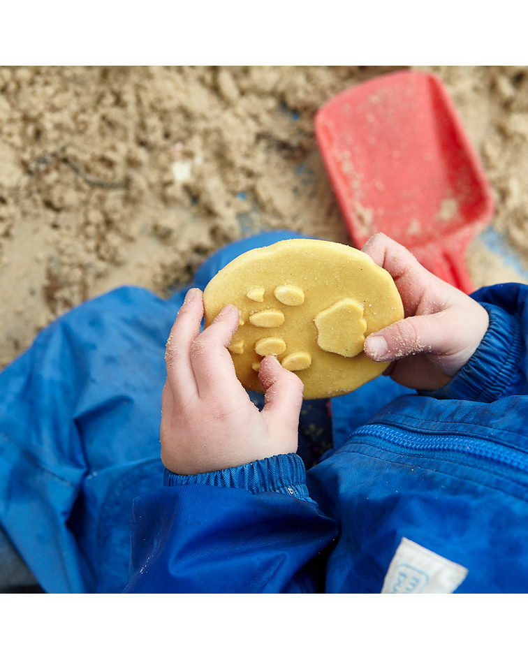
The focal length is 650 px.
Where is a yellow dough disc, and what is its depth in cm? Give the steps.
Position in the image: (306, 312)
Edges: (204, 294), (401, 318)
Apparent size = sqrt((401 - 204)**2 + (318 - 294)**2) = 198 px
True size ~ 11.3 cm
Distance from the camera = focal length * true size / apparent size = 650 * 11.3 / 198 = 37.1 cm
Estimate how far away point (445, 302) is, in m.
0.40
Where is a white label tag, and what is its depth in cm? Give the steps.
Position in the image: (421, 571)
Edges: (388, 568), (466, 575)
Apparent size = sqrt((466 - 388)**2 + (575 - 568)**2) = 78 px
True size ~ 3.6 cm
Distance from the camera = focal length * true size / apparent size = 650 * 3.6 / 78 = 30.0 cm
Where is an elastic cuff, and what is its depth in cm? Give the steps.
Position in the image: (254, 476)
Edges: (163, 479), (304, 475)
Apparent size = sqrt((304 - 163)**2 + (479 - 475)**2) = 141 px
True size ~ 7.4 cm
Distance from the camera = focal length * true size / apparent size = 650 * 7.4 / 141 = 34.1 cm
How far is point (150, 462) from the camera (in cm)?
45.3
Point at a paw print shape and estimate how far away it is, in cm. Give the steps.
Position in the image: (341, 328)
Edges: (340, 355), (343, 298)
Apparent size = sqrt((343 - 340)**2 + (355 - 298)**2) = 57 px
True size ~ 3.3 cm
Distance from the camera = focal length * true size / apparent size = 650 * 3.3 / 57 = 37.6 cm
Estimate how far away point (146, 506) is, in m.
0.35
